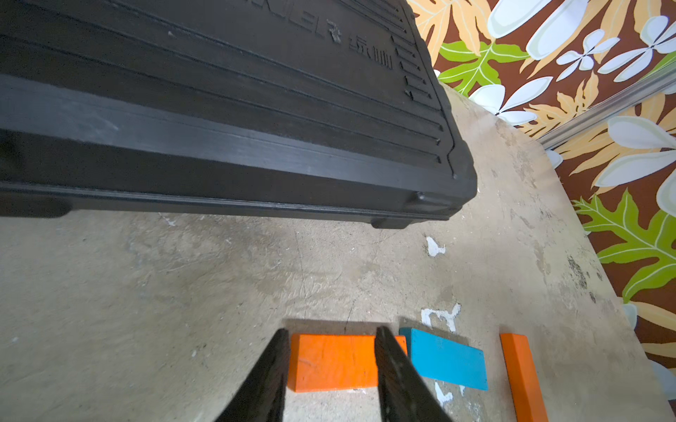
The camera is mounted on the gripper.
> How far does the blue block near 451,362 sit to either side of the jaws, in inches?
4in right
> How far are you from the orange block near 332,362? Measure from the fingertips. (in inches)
About 3in
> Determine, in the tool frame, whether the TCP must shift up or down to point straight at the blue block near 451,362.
Down
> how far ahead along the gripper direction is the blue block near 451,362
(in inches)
About 2in
